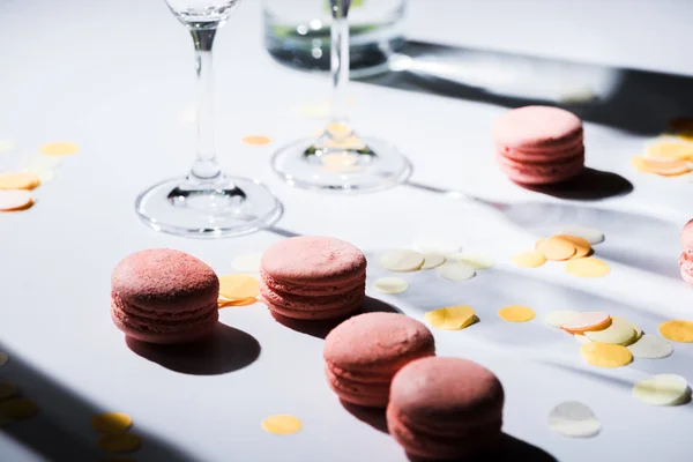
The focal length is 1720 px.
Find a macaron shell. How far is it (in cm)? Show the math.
Position in the image: (313, 261)
Opposite edges: (261, 261), (365, 261)
Size in the image = 365 - 261 = 104 px
True size ≈ 4.5 cm
Depth = focal length * true size / size in the image = 1720 * 4.5 / 104 = 74.4 cm
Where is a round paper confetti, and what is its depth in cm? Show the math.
Position in the image: (662, 390)
Opposite edges: (633, 390), (690, 389)
Size in the image = sqrt((690 - 633)^2 + (390 - 389)^2) = 57 px
True size ≈ 2.3 cm
Depth = focal length * true size / size in the image = 1720 * 2.3 / 57 = 69.4 cm
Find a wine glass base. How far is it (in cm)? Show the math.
Position in the image: (208, 207)
Opposite edges: (135, 207), (281, 207)
Size in the image = 281 - 135 = 146 px
True size ≈ 7.1 cm
Depth = focal length * true size / size in the image = 1720 * 7.1 / 146 = 83.6 cm
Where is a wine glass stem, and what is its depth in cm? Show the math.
Position in the image: (205, 107)
Opposite edges: (205, 28), (206, 180)
Size in the image = sqrt((206 - 205)^2 + (180 - 28)^2) = 152 px
True size ≈ 7.3 cm
Depth = focal length * true size / size in the image = 1720 * 7.3 / 152 = 82.6 cm
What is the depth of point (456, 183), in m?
0.881
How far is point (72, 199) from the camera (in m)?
0.854
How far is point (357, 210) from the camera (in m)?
0.849
